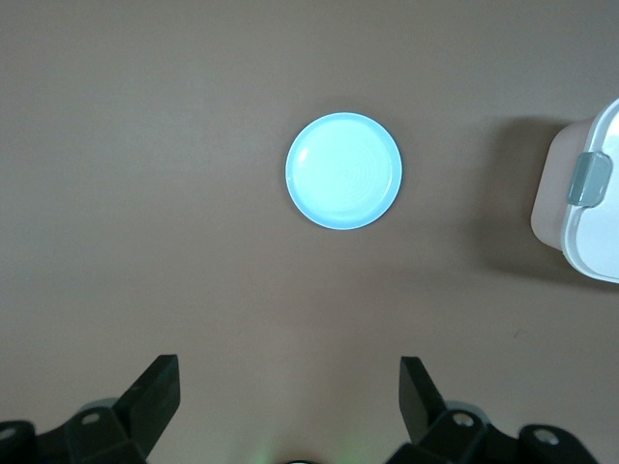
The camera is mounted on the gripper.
The estimated depth of the light blue plate at 342,163 from the camera is 61 centimeters.
The width across the light blue plate at 342,163 works out to 19 centimeters.
